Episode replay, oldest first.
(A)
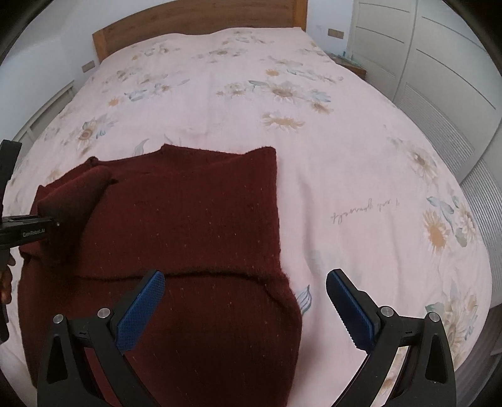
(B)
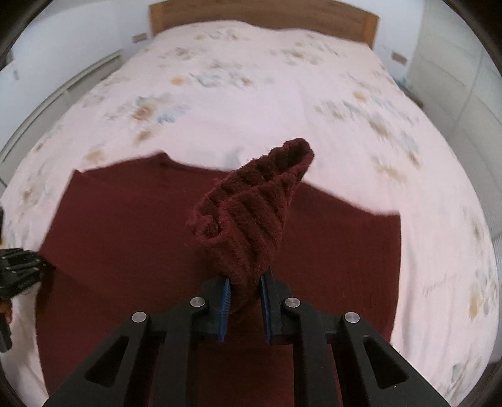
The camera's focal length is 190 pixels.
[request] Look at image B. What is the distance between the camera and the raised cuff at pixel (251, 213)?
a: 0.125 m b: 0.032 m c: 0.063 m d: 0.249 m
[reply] a
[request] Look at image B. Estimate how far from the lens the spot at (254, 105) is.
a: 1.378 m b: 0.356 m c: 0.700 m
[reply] b
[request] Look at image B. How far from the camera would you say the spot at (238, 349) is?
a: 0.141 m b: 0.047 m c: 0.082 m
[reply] a
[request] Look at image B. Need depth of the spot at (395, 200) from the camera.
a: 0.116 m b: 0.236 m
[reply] b
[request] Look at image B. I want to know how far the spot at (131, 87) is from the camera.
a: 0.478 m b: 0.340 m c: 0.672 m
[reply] a
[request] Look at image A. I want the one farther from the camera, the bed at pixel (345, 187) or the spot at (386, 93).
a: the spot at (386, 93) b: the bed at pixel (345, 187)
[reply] a
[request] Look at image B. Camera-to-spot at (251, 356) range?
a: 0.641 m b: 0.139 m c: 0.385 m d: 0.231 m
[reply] b
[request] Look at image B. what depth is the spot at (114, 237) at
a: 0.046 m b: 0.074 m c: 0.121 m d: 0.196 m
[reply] d
